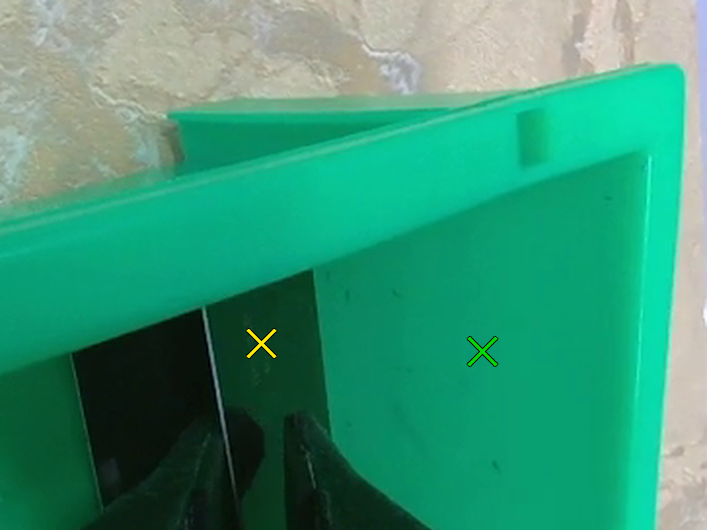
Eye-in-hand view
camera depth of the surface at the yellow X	16cm
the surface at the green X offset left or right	4cm right
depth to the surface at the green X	14cm
